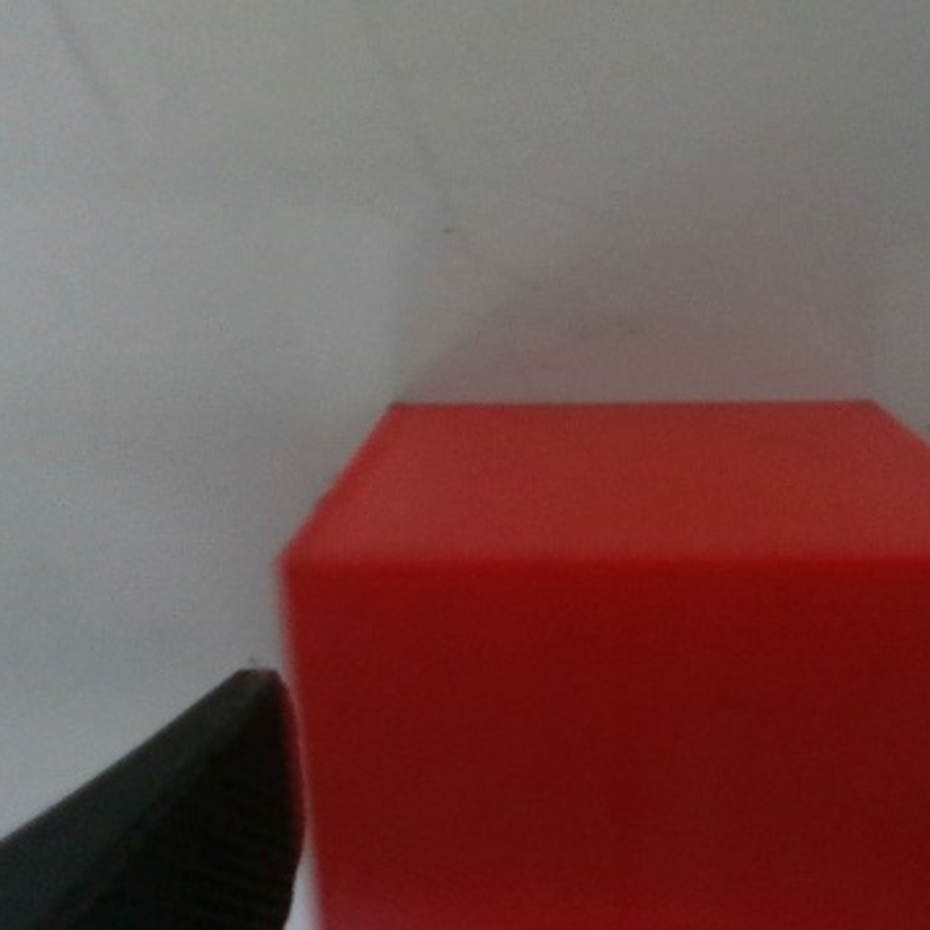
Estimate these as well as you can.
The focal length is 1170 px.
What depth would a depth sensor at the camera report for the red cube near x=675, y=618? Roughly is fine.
0.09 m.

